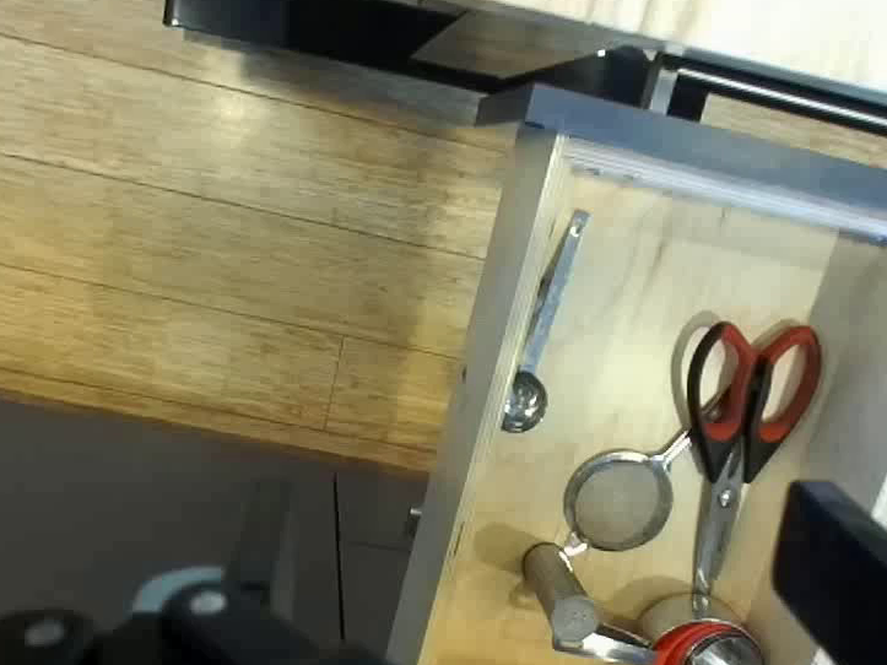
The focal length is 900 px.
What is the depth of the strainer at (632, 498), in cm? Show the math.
Physical size ≈ 7.2 cm
Endpoints: (619, 449), (645, 542)
Size in the image = √((645 − 619)² + (542 − 449)²) = 97 px
Distance = focal length × physical size ÷ size in the image = 900 × 7.2 ÷ 97 = 66.8 cm
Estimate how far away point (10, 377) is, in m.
1.22
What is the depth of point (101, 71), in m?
1.12
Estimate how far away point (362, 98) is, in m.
1.14
